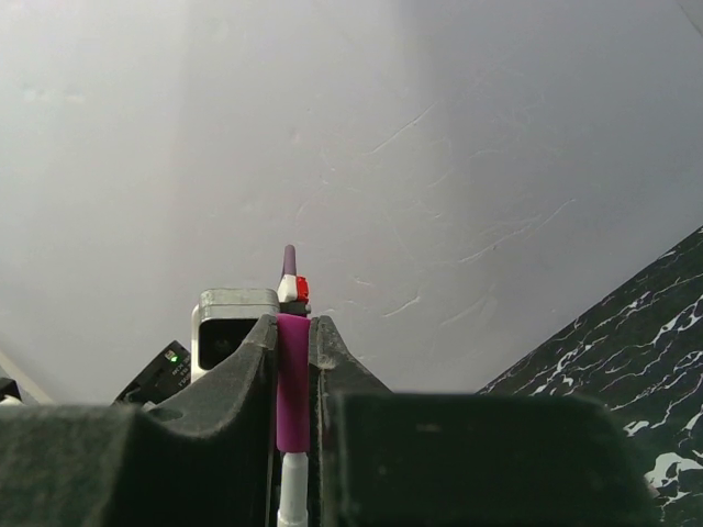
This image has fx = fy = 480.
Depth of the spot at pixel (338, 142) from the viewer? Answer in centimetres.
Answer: Approximately 62.3 centimetres
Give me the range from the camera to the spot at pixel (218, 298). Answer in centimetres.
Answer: Approximately 24.2 centimetres
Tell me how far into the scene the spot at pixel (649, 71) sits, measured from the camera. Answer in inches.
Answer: Approximately 23.1 inches
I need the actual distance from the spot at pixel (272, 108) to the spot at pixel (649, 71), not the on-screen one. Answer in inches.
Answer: Approximately 18.0 inches
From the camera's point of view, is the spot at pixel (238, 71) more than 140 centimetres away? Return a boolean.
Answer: False
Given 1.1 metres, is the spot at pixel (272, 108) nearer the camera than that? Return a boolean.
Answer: True
